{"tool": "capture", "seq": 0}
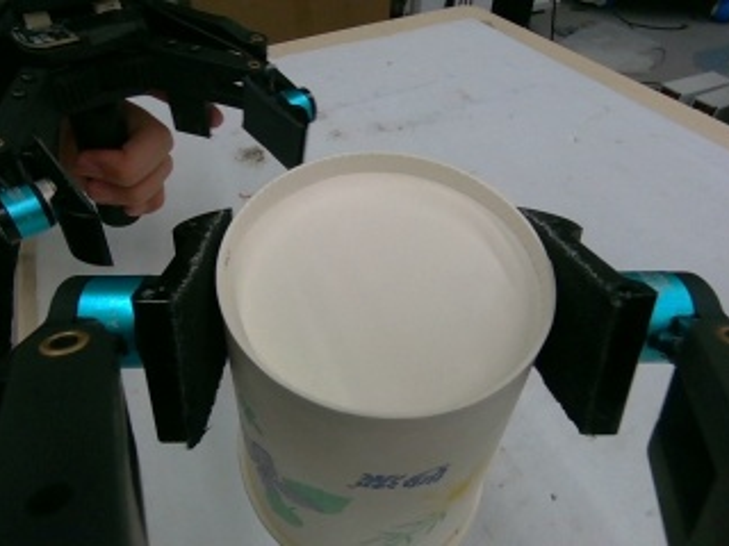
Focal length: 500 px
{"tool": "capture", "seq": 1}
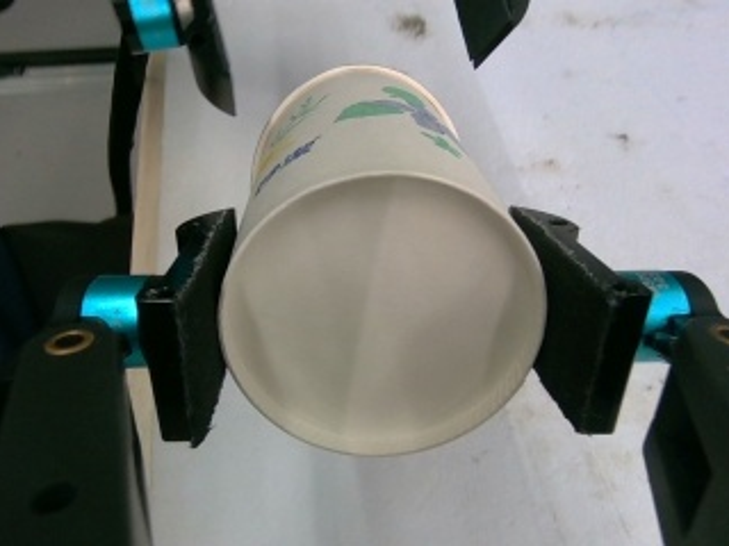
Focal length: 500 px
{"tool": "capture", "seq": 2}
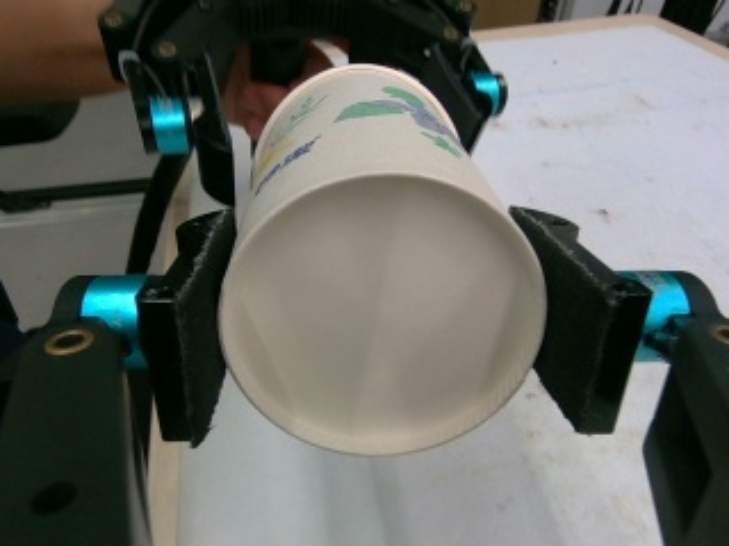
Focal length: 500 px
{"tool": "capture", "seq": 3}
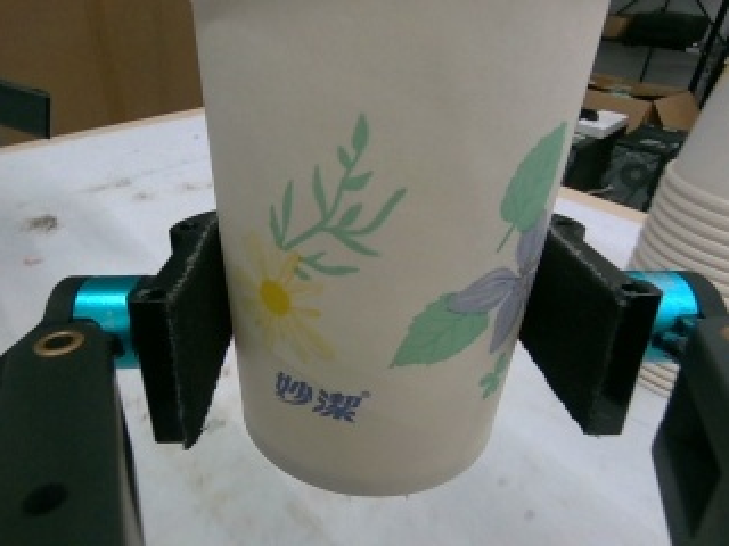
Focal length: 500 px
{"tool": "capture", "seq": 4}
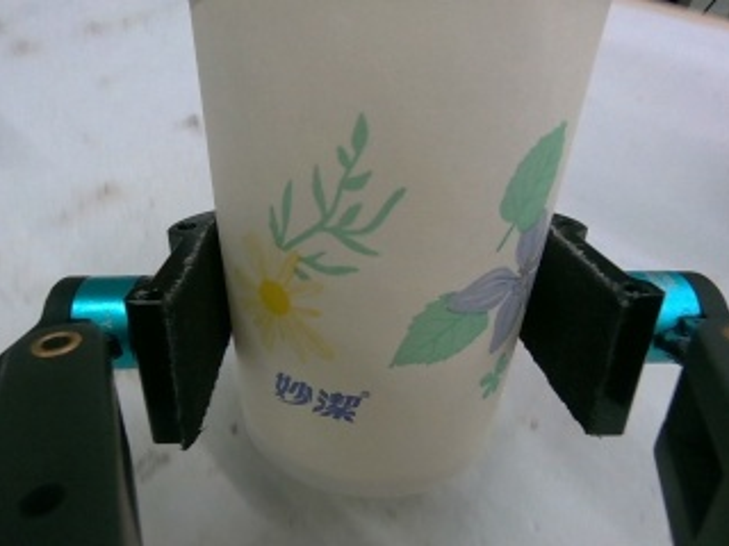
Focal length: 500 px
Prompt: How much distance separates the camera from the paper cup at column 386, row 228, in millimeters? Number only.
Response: 64

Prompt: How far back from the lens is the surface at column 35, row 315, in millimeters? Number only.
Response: 139

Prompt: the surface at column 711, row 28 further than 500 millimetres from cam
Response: No

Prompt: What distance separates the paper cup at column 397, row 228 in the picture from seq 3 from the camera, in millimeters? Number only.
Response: 59

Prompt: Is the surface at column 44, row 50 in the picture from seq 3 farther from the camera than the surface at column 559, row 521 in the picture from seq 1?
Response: Yes

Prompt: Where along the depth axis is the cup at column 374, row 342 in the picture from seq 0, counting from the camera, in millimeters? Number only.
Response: 76

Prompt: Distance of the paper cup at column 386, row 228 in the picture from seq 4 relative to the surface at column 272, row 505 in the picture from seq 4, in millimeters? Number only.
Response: 77

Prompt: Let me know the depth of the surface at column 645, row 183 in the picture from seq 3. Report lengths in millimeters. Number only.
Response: 1579

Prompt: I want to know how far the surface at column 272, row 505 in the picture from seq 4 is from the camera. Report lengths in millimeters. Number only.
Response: 109

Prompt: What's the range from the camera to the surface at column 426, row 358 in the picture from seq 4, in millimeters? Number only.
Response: 76

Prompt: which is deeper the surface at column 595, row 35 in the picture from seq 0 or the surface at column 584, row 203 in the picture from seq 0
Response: surface at column 595, row 35 in the picture from seq 0

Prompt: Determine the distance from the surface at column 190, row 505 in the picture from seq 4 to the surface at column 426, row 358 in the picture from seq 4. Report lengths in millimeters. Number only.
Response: 70

